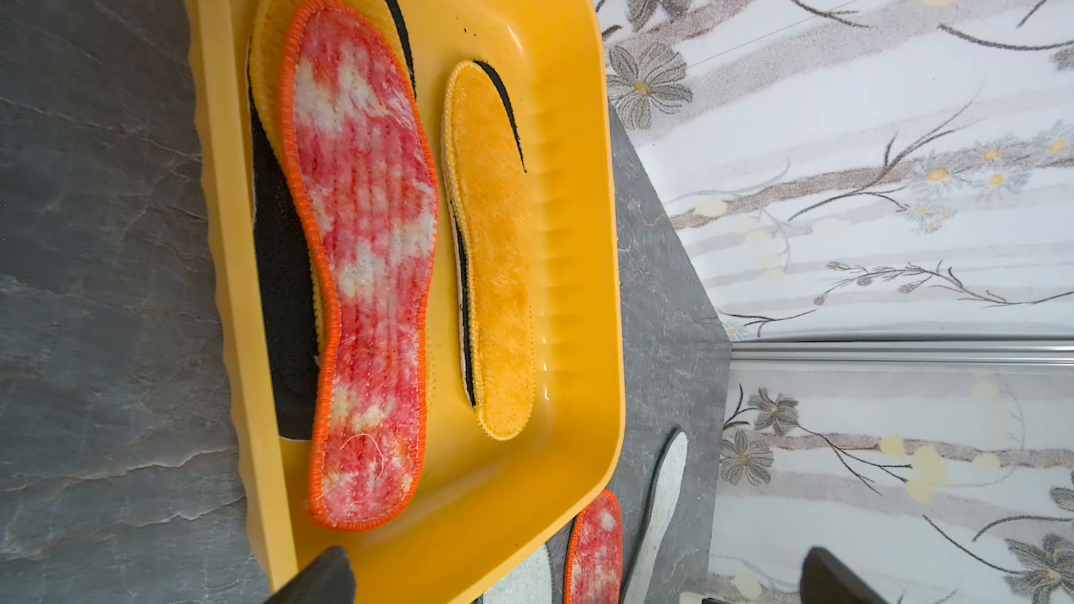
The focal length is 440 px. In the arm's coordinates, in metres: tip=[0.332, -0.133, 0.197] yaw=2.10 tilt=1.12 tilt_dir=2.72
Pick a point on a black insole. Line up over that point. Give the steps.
Black insole: pixel (286, 290)
Spot straight below the gripper: (222, 470)
Gap right in the picture: about 0.014 m
Gap up in the picture: about 0.074 m
Picture right, in the arm's axes = (cos(yaw), sin(yaw)) = (cos(2.10), sin(2.10)) = (-0.505, 0.863)
Picture up, in the arm's axes = (-sin(yaw), cos(yaw)) = (-0.863, -0.505)
Move = gap right * picture right + gap up * picture up = 0.014 * (-0.505, 0.863) + 0.074 * (-0.863, -0.505) = (-0.071, -0.025) m
New position = tip + move = (0.332, -0.133) + (-0.071, -0.025) = (0.261, -0.158) m
Distance to move = sqrt((-0.071)^2 + (-0.025)^2) = 0.075 m
Lined up before the move (within 0.02 m)? 0.075 >= 0.02, so no
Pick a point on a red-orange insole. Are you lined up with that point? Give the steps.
Red-orange insole: pixel (360, 169)
Spot straight below the gripper: (222, 470)
Gap right in the picture: about 0.032 m
Gap up in the picture: about 0.128 m
Picture right, in the arm's axes = (cos(yaw), sin(yaw)) = (cos(2.10), sin(2.10)) = (-0.505, 0.863)
Picture up, in the arm's axes = (-sin(yaw), cos(yaw)) = (-0.863, -0.505)
Move = gap right * picture right + gap up * picture up = 0.032 * (-0.505, 0.863) + 0.128 * (-0.863, -0.505) = (-0.127, -0.037) m
New position = tip + move = (0.332, -0.133) + (-0.127, -0.037) = (0.205, -0.170) m
Distance to move = sqrt((-0.127)^2 + (-0.037)^2) = 0.132 m
Lined up (within 0.02 m)? 0.132 >= 0.02, so no
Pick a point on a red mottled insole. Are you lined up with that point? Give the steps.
Red mottled insole: pixel (594, 556)
Spot straight below the gripper: (222, 470)
Gap right in the picture: about 0.293 m
Gap up in the picture: about -0.129 m
Picture right, in the arm's axes = (cos(yaw), sin(yaw)) = (cos(2.10), sin(2.10)) = (-0.505, 0.863)
Picture up, in the arm's axes = (-sin(yaw), cos(yaw)) = (-0.863, -0.505)
Move = gap right * picture right + gap up * picture up = 0.293 * (-0.505, 0.863) + (-0.129) * (-0.863, -0.505) = (-0.037, 0.318) m
New position = tip + move = (0.332, -0.133) + (-0.037, 0.318) = (0.295, 0.185) m
Distance to move = sqrt((-0.037)^2 + 0.318^2) = 0.320 m
Lined up (within 0.02 m)? 0.320 >= 0.02, so no
